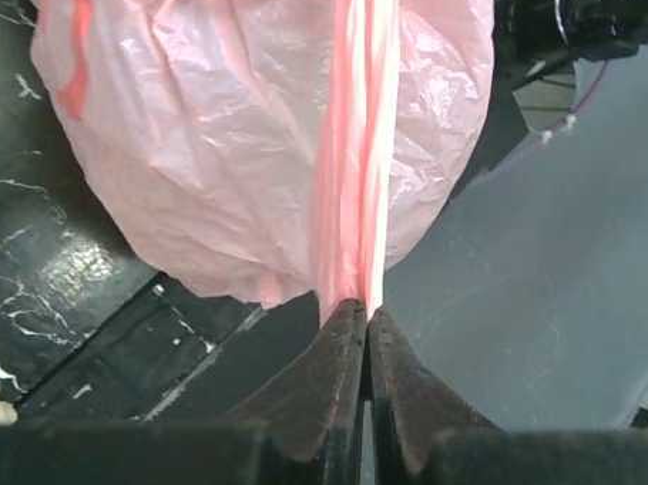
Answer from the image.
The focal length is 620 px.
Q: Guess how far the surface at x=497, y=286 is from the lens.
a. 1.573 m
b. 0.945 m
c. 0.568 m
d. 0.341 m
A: c.
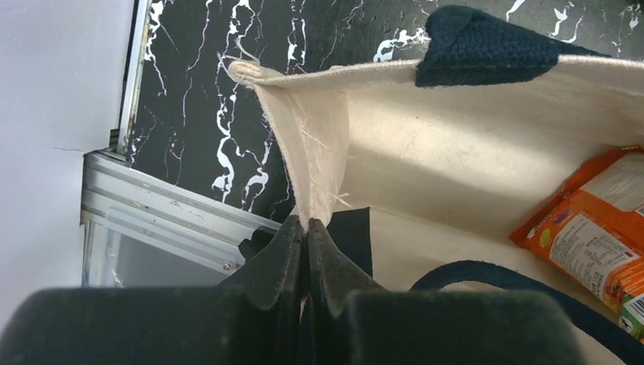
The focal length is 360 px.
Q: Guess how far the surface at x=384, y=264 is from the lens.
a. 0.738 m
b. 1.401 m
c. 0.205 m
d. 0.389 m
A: d.
